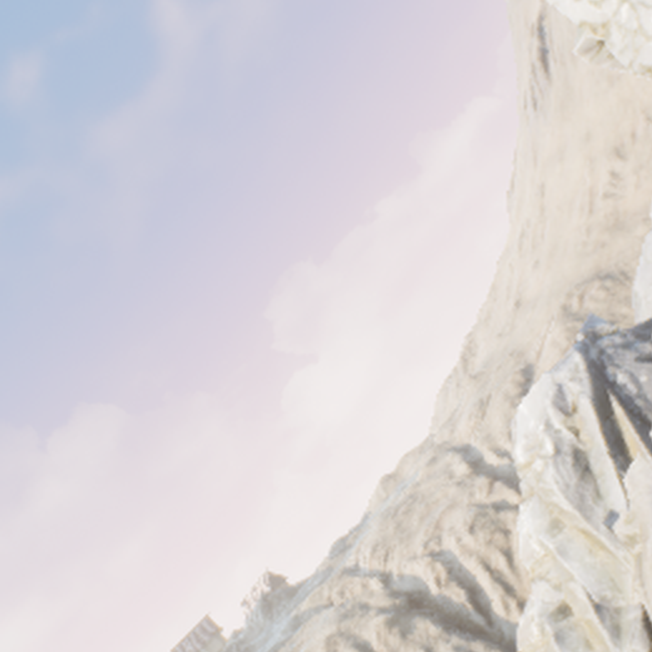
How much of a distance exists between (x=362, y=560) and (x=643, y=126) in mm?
33157

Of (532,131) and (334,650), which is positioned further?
(532,131)

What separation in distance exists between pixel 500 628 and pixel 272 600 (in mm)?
42661

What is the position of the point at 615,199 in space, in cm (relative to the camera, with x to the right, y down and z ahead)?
(1818, -770, 5302)

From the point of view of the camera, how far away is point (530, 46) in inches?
3073

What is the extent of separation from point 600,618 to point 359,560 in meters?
27.8

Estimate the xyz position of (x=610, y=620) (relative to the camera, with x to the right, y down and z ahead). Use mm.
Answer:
(9147, 9673, 25906)

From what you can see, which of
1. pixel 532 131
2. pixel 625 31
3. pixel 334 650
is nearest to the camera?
pixel 625 31

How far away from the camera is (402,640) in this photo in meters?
36.3

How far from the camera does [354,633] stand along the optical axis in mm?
40748

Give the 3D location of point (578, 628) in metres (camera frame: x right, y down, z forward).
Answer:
(8.59, 10.52, 27.40)

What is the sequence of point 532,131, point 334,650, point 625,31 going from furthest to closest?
point 532,131 > point 334,650 > point 625,31

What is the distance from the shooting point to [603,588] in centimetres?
2668

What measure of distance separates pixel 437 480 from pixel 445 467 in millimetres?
1364

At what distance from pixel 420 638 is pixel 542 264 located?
35122mm

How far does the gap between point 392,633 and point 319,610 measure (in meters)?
16.3

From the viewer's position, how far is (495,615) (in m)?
34.1

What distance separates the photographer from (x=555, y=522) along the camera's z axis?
29315mm

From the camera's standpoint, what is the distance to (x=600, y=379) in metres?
28.0

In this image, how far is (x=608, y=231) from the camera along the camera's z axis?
52.0 metres

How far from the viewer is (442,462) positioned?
2145 inches
